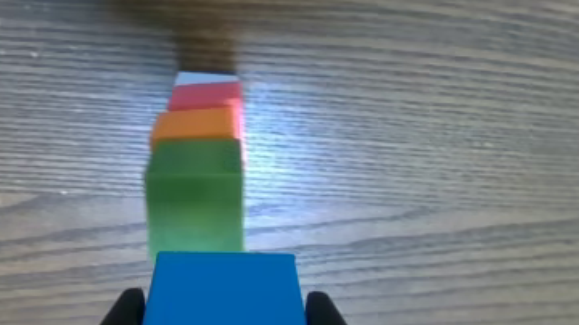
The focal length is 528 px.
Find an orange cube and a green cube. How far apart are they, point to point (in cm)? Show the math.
Orange cube: at (196, 128), depth: about 16.2 cm
Green cube: at (193, 193), depth: about 14.2 cm
Difference across the image: about 1.9 cm
Depth difference = 16.2 - 14.2 = 2.0 cm
Distance = sqrt(difference across the image^2 + depth difference^2) = sqrt(1.9^2 + 2.0^2) = 2.8 cm
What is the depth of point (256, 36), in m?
0.222
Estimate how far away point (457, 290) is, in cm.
26.6
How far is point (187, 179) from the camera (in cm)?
14.1
